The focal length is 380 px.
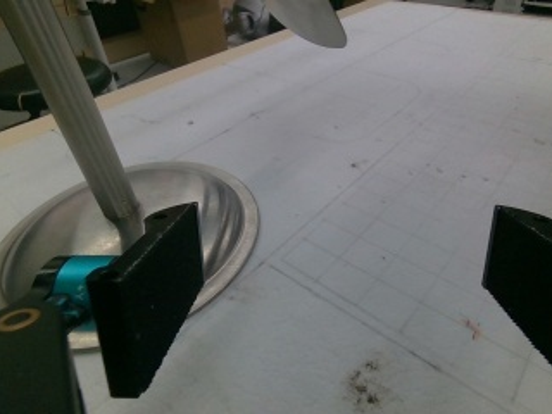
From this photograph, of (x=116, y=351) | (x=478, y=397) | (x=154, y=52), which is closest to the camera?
(x=116, y=351)

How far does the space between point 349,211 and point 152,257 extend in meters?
0.164

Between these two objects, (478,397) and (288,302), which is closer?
(478,397)

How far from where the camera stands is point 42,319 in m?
0.064

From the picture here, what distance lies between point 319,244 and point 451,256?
7.1 cm

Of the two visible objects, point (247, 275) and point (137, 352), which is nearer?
point (137, 352)

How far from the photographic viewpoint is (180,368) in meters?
0.162

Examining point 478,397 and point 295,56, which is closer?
point 478,397

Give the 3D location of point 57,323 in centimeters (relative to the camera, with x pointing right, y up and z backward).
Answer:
(-3.5, -1.9, -6.3)

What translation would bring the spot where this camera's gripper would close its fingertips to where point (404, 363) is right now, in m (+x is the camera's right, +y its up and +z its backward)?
(0.035, -0.058, -0.040)

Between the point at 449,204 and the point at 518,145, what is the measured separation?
9.8 cm

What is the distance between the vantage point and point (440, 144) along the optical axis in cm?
27.8

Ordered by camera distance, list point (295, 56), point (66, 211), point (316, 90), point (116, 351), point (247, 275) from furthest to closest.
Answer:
1. point (295, 56)
2. point (316, 90)
3. point (66, 211)
4. point (247, 275)
5. point (116, 351)

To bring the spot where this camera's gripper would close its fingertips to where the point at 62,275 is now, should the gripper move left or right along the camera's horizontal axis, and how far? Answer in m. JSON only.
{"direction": "left", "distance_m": 0.063}

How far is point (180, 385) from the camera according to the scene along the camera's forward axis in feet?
0.513

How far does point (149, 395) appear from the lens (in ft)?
0.508

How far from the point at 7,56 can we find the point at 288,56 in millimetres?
1684

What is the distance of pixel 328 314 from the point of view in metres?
0.174

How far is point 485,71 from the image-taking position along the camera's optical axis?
379mm

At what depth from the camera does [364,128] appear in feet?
1.000

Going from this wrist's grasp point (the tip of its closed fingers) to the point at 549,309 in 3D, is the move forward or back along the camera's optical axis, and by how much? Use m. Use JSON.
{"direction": "back", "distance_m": 0.039}

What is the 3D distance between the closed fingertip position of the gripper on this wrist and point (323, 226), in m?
0.109

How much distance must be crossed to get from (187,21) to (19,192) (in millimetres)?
2098

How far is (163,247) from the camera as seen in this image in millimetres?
85

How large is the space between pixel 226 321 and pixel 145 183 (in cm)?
12.9

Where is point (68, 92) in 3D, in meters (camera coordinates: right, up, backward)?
(-0.088, 0.049, -0.167)

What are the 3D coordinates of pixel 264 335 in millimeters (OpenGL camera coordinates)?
(-5, -58, -170)
